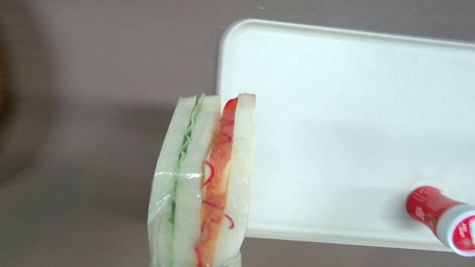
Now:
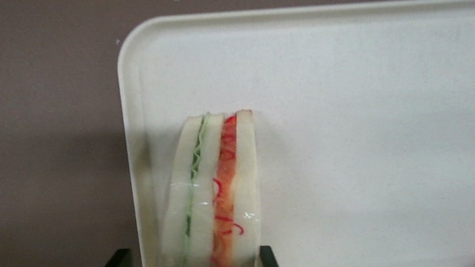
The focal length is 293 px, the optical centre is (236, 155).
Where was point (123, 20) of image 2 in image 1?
[227, 16]
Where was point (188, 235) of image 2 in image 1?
moved
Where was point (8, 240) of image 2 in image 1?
[129, 140]
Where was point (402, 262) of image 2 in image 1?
[362, 189]
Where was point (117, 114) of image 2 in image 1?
[212, 73]
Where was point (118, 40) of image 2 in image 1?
[221, 31]
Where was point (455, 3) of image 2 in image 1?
[419, 41]
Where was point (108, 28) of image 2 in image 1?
[217, 19]
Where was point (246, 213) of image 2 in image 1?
moved
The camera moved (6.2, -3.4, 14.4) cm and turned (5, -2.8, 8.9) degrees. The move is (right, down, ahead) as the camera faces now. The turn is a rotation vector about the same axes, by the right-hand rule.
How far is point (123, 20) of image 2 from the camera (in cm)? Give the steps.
Match in image 1: (227, 16)
Lens distortion: small
Corrected for the turn = (227, 16) rotated by (-5, 2.8, -8.9) degrees = (223, 48)
Disparity in x = 223 - 123 = 100 px
Pixels from centre = 223 - 236 = -13 px
Depth = (focal length * move right - pixels from centre * move ahead) / disparity = (293 * 6.2 - (-13) * 14.4) / 100 = (1816.6 - (-187.2)) / 100 = 2003.8 / 100 = 20.0 cm
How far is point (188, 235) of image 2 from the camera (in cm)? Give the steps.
Match in image 1: it moved, so can't triangulate
Depth by eye ~ 14.1 cm
